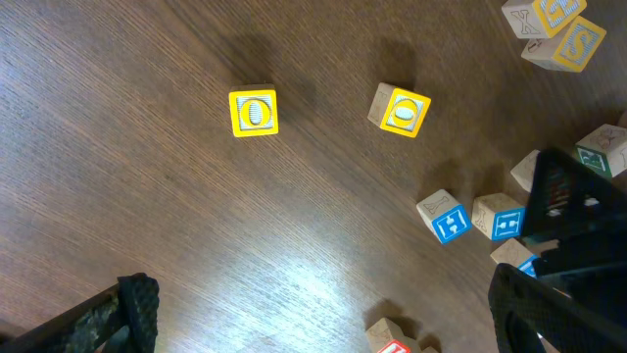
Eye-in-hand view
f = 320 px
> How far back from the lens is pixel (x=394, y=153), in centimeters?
Approximately 27.2 centimeters.
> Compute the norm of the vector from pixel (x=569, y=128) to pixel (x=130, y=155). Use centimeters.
About 37.7 centimeters, straight-line.
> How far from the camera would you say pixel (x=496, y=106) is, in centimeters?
Estimated at 26.9 centimeters.
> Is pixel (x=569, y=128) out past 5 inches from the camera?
Yes.
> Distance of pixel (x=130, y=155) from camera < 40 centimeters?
Yes.
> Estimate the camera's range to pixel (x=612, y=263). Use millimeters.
Roughly 186 millimeters from the viewpoint.
